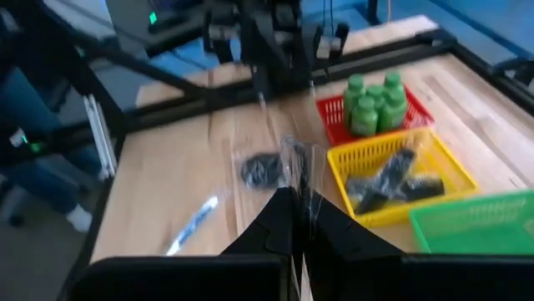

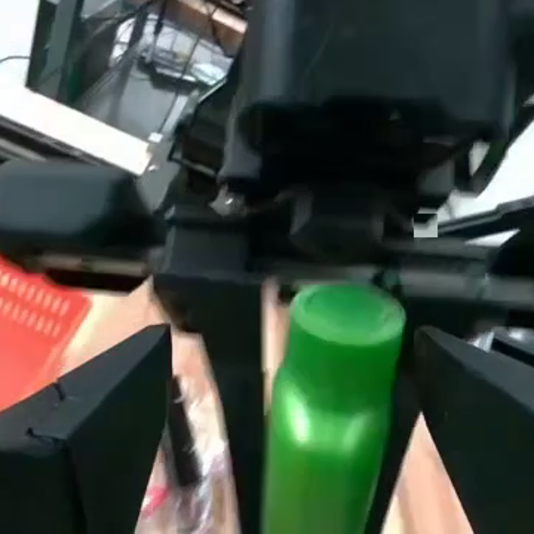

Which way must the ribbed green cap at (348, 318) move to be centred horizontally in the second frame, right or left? Left
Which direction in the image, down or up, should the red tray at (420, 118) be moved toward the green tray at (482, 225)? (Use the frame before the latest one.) Down
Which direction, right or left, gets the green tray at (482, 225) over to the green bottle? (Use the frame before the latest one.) Left
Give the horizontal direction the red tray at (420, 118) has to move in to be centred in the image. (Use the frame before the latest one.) Left
